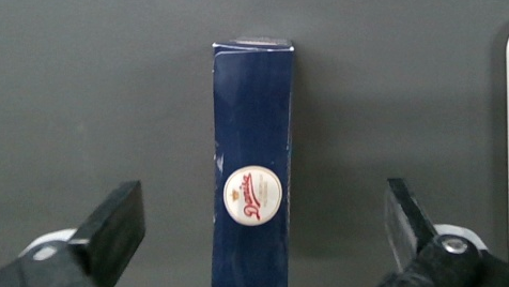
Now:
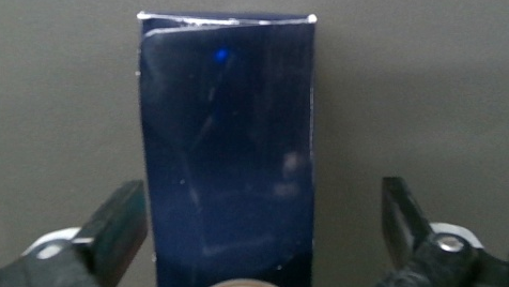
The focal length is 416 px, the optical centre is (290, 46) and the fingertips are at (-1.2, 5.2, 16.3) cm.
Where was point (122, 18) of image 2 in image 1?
[177, 38]
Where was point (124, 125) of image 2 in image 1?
[175, 107]
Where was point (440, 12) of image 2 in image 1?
[384, 40]
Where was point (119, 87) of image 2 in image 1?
[173, 81]
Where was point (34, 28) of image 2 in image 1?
[121, 42]
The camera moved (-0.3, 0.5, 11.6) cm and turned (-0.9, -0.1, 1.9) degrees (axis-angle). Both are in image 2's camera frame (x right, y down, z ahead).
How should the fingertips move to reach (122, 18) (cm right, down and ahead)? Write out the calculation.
In image 1: (177, 38)
Lens distortion: small
Without the rotation = (177, 38) rotated by (0.9, 0.1, -1.9) degrees = (177, 35)
Parallax in x = 177 - 122 = 55 px
Pixels from centre = 177 - 290 = -113 px
Depth = (focal length * move right - pixels from centre * move ahead) / parallax = (416 * (-0.3) - (-113) * 11.6) / 55 = (-124.8 - (-1310.8)) / 55 = 1186 / 55 = 21.6 cm
Right of the camera = (x - centre x) * depth / focal length = (122 - 290) * 21.6 / 416 = -8.7 cm
Down from the camera = (y - centre y) * depth / focal length = (18 - 46) * 21.6 / 416 = -1.5 cm
Offset = (right, down, depth) - fingertips = (-8.7, -1.5, 21.6) - (-1.2, 5.2, 16.3) = (-7.5, -6.7, 5.3) cm
Between the fingers? no
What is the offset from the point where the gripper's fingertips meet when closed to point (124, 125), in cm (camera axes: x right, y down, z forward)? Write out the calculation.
In image 1: (175, 107)
Lens distortion: small
Without the rotation = (175, 107) rotated by (0.9, 0.1, -1.9) degrees = (178, 104)
Parallax in x = 178 - 124 = 54 px
Pixels from centre = 178 - 290 = -112 px
Depth = (focal length * move right - pixels from centre * move ahead) / parallax = (416 * (-0.3) - (-112) * 11.6) / 54 = (-124.8 - (-1299.2)) / 54 = 1174.4 / 54 = 21.7 cm
Right of the camera = (x - centre x) * depth / focal length = (124 - 290) * 21.7 / 416 = -8.7 cm
Down from the camera = (y - centre y) * depth / focal length = (125 - 46) * 21.7 / 416 = 4.1 cm
Offset = (right, down, depth) - fingertips = (-8.7, 4.1, 21.7) - (-1.2, 5.2, 16.3) = (-7.5, -1.1, 5.4) cm
Between the fingers? no
